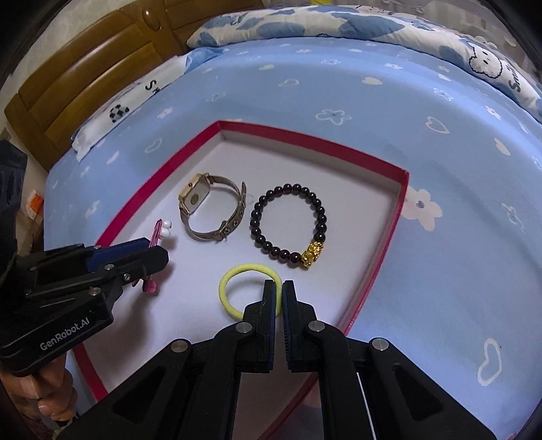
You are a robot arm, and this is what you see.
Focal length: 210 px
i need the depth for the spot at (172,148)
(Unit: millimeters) 265 mm
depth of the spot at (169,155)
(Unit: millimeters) 256 mm
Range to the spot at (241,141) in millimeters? 221 mm
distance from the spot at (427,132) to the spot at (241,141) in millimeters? 227 mm
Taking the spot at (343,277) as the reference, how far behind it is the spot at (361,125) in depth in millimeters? 72 mm
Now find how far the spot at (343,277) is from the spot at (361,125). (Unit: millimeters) 177 mm
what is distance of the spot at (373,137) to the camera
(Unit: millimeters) 189 mm
